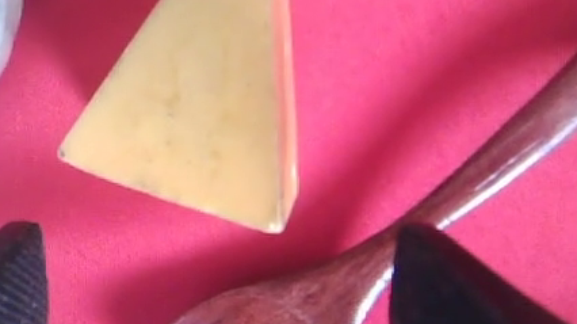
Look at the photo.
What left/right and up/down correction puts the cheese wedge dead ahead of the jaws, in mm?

Left by 7 mm / up by 20 mm.

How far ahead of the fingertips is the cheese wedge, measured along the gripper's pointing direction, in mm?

About 20 mm.

